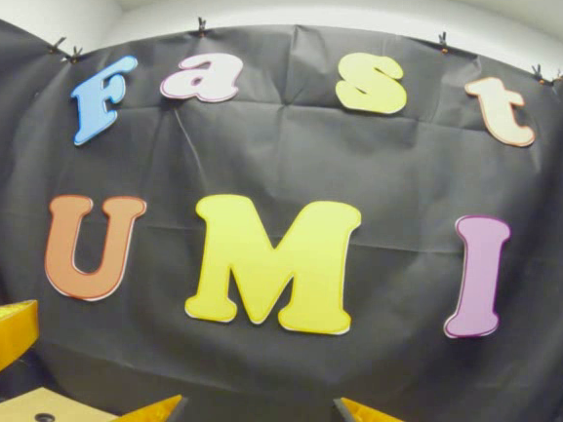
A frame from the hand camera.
camera proximity the spot at pixel [448, 383] vs the spot at pixel [107, 75]: the spot at pixel [448, 383]
the spot at pixel [383, 103] range from camera: 0.783 m
measured depth of the spot at pixel [464, 378]: 0.522 m
